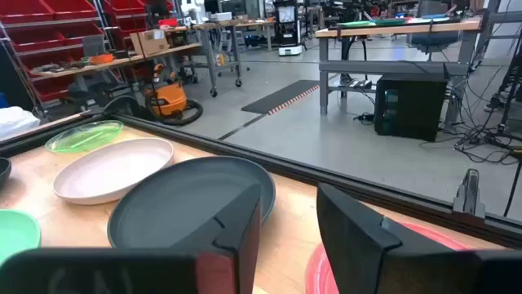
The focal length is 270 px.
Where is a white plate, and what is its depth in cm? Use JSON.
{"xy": [99, 178], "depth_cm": 44.0}
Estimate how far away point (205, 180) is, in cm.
38.2
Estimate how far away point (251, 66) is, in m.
5.152
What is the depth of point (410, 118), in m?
2.112
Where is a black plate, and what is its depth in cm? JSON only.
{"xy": [182, 195], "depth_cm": 36.2}
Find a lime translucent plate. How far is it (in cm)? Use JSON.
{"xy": [90, 135], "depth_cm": 60.2}
